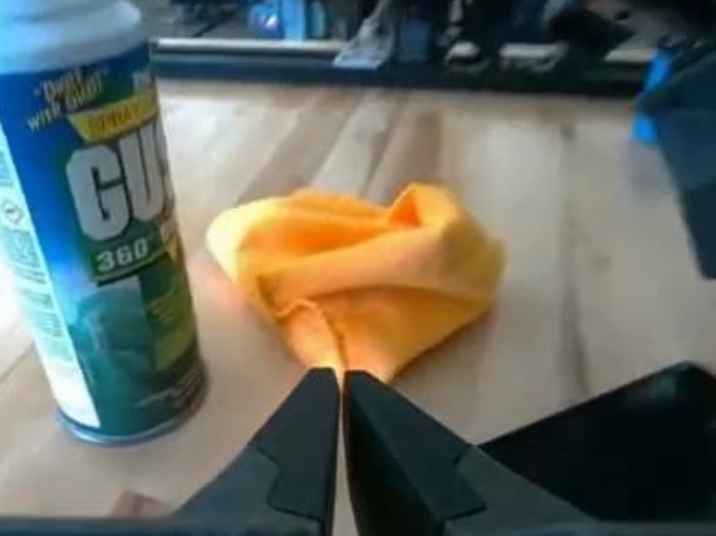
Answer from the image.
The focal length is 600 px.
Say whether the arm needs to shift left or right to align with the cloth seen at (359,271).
right
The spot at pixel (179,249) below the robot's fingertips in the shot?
no
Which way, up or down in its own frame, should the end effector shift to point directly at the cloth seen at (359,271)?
down
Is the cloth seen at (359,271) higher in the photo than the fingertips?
yes
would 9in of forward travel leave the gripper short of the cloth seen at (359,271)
no
